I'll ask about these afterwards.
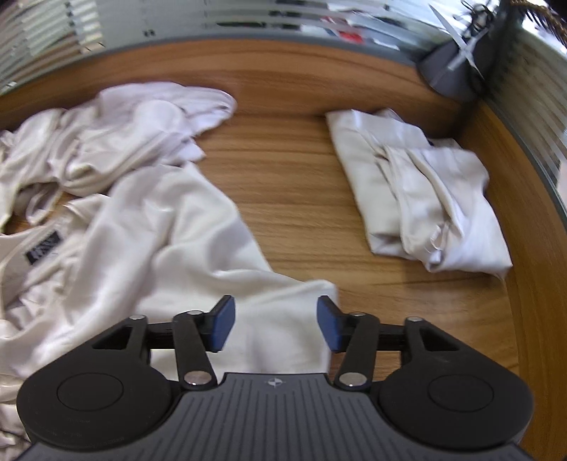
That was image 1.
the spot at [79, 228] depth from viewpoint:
269 millimeters
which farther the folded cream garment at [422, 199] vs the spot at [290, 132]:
the spot at [290, 132]
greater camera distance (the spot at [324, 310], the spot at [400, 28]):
the spot at [400, 28]
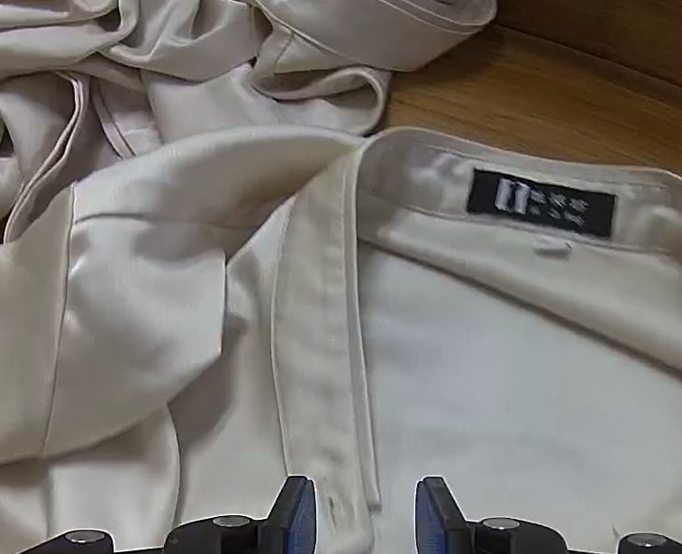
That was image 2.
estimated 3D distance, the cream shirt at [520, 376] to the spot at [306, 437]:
75 millimeters
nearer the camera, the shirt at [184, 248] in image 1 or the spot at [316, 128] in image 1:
the shirt at [184, 248] in image 1
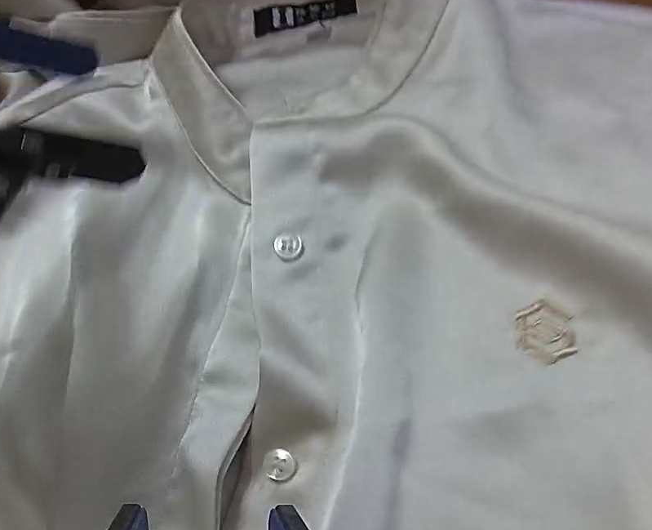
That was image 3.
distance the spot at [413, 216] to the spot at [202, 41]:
157 millimeters
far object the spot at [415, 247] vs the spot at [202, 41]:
the spot at [202, 41]
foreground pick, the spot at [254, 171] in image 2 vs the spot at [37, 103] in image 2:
the spot at [254, 171] in image 2
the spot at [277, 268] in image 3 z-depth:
225 millimeters
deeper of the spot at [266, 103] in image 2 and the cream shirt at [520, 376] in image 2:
the spot at [266, 103] in image 2
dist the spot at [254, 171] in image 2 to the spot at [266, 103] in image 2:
68 millimeters
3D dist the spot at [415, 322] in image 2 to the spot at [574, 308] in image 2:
57 millimeters
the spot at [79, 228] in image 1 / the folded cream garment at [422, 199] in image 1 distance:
415 millimeters
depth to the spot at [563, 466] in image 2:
200 millimeters
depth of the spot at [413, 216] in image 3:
221 millimeters
